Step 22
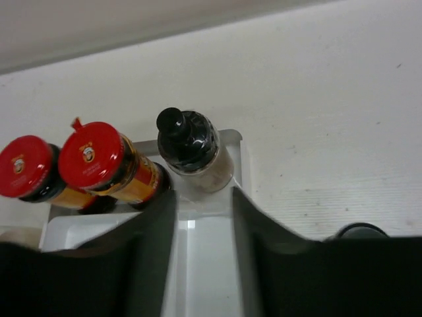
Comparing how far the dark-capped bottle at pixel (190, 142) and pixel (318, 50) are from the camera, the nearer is the dark-capped bottle at pixel (190, 142).
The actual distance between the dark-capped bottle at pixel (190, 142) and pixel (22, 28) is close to 47 centimeters.
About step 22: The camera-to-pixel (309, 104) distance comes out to 35 centimeters.
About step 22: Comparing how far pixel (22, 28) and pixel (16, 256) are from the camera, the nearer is pixel (16, 256).
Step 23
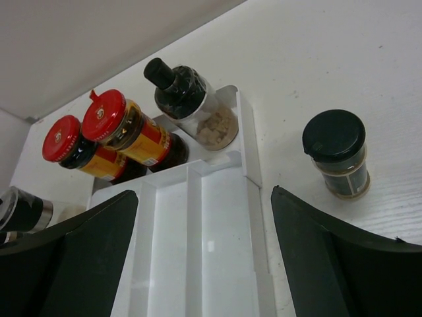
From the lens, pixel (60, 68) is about 63 centimeters away.
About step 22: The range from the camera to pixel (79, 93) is 47 centimeters.
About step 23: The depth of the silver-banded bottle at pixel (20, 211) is 34 centimeters.
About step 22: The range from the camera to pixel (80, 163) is 24 centimeters.
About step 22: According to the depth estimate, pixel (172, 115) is 22 centimeters from the camera.
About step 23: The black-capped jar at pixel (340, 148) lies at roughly 17 centimeters from the camera.
